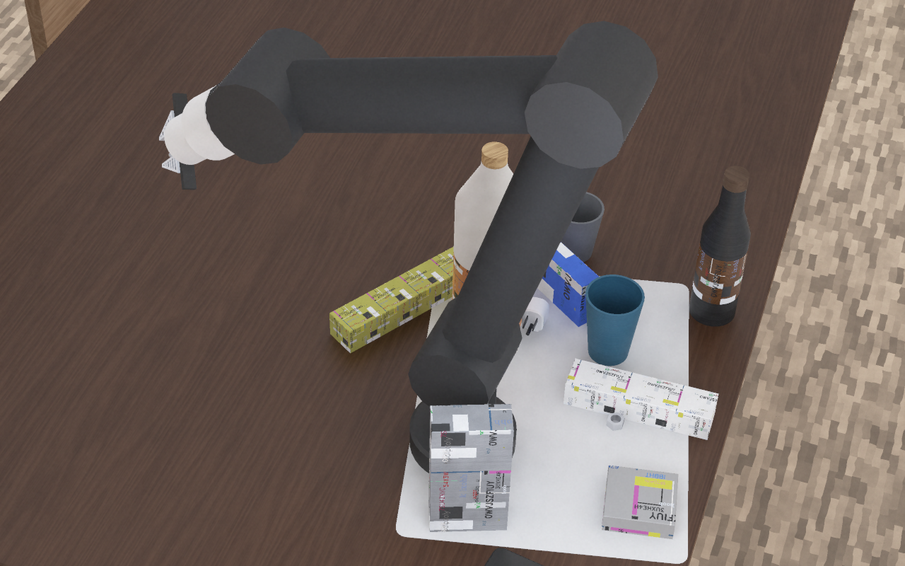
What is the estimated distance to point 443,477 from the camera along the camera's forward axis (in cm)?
179.9

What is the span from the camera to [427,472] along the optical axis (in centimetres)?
192.4

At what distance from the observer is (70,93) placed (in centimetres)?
243.5

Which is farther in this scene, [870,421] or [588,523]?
[870,421]

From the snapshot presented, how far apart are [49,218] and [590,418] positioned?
0.797 m

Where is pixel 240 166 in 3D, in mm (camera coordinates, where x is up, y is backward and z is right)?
(165, -2323, -300)

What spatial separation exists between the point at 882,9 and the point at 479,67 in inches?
102.79

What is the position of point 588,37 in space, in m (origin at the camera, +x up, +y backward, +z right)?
(0.229, -1.533, 0.127)

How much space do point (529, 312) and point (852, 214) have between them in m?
1.506

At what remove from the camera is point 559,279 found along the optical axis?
2098mm

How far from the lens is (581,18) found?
2602mm

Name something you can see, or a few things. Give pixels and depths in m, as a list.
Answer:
- nut (614, 424): 1.975 m

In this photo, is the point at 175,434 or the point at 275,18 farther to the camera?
the point at 275,18

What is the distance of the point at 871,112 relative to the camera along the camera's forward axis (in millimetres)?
3634

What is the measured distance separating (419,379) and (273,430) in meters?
0.236

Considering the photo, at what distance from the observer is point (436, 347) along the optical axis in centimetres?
180.6

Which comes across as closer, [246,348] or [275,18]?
[246,348]

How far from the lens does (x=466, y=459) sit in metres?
1.780
